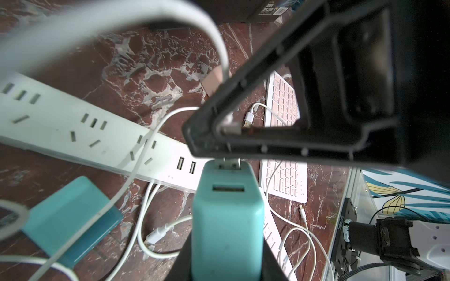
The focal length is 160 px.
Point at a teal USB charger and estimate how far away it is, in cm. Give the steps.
Location: (228, 203)
Edge pixels: (192, 220), (263, 221)
Span in the image = √((263 − 192)² + (221 − 220)²) = 71 px
Actual span ≈ 2.4 cm
Distance = focal length × actual span ÷ span in the image = 160 × 2.4 ÷ 71 = 5.4 cm
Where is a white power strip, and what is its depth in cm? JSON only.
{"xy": [50, 123], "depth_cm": 11.1}
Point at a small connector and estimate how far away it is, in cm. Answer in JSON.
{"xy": [157, 235], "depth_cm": 14.9}
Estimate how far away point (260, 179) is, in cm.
26.5
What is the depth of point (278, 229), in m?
0.276
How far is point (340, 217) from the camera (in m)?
0.438
